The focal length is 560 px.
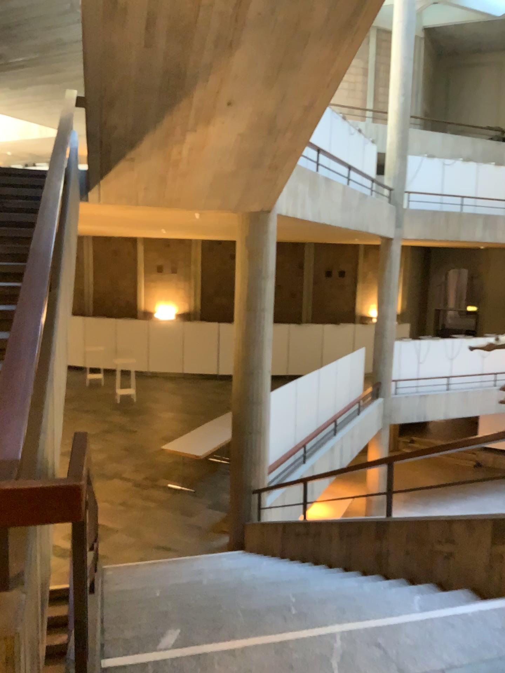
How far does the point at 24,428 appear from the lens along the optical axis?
74.0 inches

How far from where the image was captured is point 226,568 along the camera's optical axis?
4484 mm

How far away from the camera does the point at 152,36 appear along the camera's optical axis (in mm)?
4551

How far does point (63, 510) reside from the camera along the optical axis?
5.40 ft

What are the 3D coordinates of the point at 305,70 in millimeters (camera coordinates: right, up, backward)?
(462, 2224, -4840)

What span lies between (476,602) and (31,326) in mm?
2442

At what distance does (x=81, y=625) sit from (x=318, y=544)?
3.24 metres

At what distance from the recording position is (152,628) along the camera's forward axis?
2713 mm

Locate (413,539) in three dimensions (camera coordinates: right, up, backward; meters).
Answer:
(1.04, -1.35, -3.61)

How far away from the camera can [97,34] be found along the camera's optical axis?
4469 millimetres

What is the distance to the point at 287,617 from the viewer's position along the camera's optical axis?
2.61 m

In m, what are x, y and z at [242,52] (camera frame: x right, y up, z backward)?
(-0.08, 2.34, -4.75)

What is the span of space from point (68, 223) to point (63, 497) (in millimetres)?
2661

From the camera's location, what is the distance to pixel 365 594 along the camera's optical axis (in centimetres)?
306

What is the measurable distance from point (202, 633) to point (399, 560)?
1704mm

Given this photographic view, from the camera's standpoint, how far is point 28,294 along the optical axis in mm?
2504
